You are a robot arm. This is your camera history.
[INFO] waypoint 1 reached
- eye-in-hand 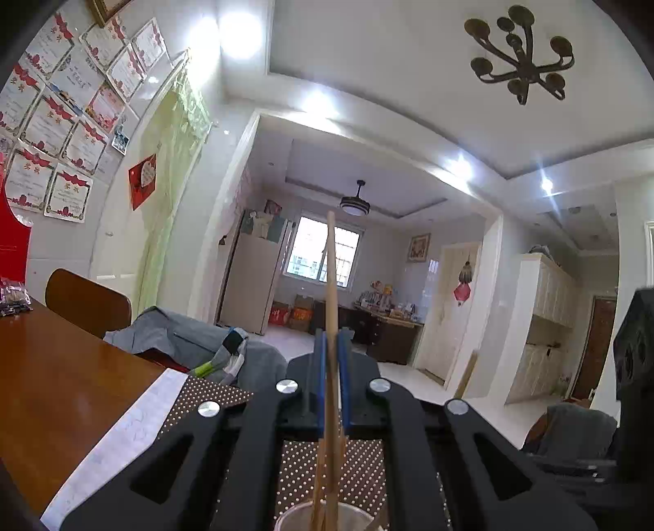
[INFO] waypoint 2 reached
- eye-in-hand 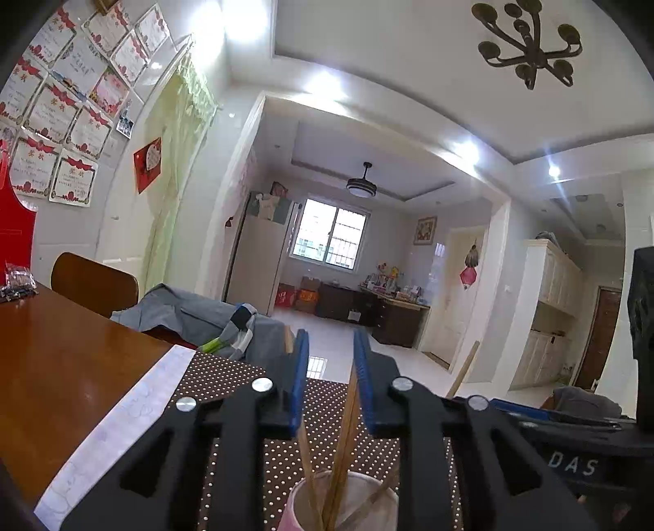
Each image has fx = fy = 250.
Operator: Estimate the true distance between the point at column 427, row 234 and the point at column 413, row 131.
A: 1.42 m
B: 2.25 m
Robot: B
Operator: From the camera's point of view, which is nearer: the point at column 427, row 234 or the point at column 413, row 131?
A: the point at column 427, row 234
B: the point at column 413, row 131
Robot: B
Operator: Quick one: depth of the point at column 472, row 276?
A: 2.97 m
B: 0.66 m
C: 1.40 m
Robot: A
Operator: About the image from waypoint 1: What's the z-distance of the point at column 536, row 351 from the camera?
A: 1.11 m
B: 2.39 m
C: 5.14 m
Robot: B
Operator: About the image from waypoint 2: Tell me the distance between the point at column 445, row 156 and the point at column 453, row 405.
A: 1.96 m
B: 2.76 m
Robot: B
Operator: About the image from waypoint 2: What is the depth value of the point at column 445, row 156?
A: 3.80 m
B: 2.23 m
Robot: B
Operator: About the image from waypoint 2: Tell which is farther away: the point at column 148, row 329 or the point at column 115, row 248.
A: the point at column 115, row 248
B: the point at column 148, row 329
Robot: A
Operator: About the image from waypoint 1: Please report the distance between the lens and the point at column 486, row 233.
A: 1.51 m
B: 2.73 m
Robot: B
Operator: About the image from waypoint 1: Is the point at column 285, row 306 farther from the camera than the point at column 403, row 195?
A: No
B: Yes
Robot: B
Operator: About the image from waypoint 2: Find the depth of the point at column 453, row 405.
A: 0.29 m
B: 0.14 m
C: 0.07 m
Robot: C
